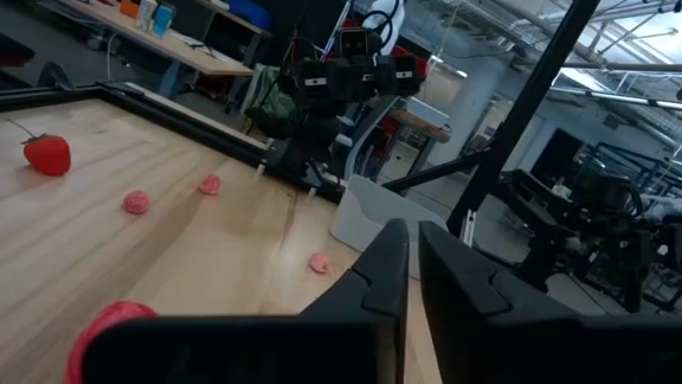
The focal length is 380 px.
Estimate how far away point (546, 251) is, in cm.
88.0
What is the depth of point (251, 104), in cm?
353.0
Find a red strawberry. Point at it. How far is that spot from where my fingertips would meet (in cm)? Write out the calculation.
Where the fingertips would meet: at (412, 241), depth: about 11.0 cm
Red strawberry: at (46, 148), depth: about 41.5 cm
Forward = object depth - fingertip depth = 41.5 - 11.0 = 30.5 cm
Right of the fingertips: about -37.2 cm
Down from the fingertips: about -4.7 cm
Straight-line distance = sqrt(forward^2 + right^2 + down^2) = sqrt(30.5^2 + (-37.2)^2 + (-4.7)^2) = 48.3 cm
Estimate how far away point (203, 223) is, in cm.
47.8
